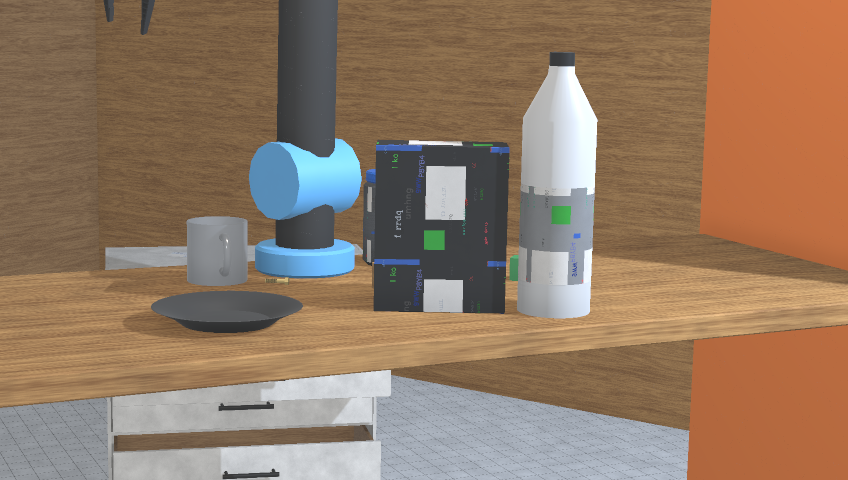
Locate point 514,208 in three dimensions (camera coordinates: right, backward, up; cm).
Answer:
(28.5, -461.9, 9.9)

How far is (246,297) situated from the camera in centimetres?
174.5

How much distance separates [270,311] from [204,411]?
176.1 centimetres

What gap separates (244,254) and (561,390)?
2819 millimetres

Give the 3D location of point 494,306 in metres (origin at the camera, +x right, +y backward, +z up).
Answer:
(0.084, -1.754, -0.079)

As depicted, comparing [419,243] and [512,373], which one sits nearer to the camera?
[419,243]

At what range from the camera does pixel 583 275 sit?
1.742 metres

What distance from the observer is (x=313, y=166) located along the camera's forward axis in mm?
1936

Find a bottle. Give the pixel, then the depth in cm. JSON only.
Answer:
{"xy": [557, 196], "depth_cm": 171.3}

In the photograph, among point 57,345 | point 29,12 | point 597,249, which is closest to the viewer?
point 57,345

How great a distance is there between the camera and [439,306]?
5.753 ft

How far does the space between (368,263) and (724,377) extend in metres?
0.672

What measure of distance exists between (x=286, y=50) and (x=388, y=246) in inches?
13.72

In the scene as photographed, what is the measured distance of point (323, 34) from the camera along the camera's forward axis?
6.318 feet

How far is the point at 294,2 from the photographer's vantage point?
191.3 centimetres

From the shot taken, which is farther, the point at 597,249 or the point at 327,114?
the point at 597,249

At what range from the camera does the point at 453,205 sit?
1734 millimetres

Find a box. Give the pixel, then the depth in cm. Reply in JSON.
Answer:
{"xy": [441, 226], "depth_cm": 173.8}

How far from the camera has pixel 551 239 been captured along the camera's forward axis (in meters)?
1.722
